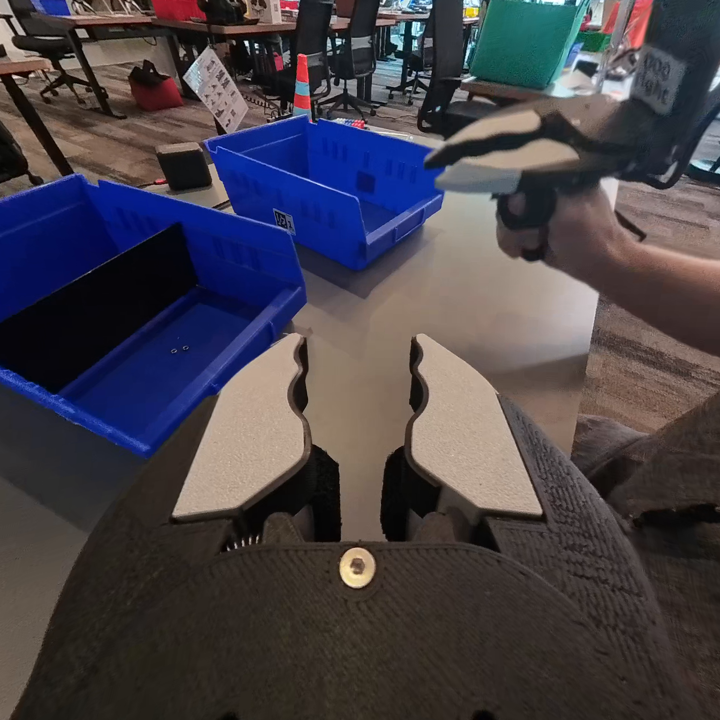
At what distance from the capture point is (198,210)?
302mm

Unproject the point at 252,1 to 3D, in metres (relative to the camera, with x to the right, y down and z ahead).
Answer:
(-0.808, -2.687, 2.265)

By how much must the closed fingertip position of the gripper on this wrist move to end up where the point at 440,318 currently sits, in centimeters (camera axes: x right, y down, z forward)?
(9.7, -4.0, 21.7)

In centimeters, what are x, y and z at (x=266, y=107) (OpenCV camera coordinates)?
(-101.3, -273.5, 327.1)

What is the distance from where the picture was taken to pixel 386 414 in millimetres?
276

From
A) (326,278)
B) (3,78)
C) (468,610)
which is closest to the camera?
(468,610)

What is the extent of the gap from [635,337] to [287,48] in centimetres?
442.0

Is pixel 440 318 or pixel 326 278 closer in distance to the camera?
pixel 440 318

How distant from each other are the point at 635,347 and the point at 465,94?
14.158 ft

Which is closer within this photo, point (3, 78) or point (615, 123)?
point (615, 123)

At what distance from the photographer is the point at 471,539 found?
65 mm

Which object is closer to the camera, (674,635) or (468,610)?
(468,610)

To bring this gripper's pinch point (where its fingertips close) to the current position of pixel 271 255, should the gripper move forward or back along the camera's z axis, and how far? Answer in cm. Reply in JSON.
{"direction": "forward", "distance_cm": 15.8}

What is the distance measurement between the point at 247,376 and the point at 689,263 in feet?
1.215

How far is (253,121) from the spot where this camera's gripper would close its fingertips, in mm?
4223

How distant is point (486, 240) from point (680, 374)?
1.381 m

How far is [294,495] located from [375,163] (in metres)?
0.561

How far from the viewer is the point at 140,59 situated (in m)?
4.559

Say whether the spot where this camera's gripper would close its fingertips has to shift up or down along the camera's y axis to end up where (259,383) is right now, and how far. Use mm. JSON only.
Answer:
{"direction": "down", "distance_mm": 17}

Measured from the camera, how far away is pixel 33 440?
0.814 feet

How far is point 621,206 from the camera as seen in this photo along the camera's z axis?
2248 mm

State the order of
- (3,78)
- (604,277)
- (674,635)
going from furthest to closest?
(3,78)
(604,277)
(674,635)

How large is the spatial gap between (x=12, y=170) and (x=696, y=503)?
7.895 feet

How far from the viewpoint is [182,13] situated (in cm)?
213.5

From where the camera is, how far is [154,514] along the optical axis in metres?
0.061

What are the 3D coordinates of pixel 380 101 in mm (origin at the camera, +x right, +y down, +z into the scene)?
(282, -3508, 4092)

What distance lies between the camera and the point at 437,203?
465mm
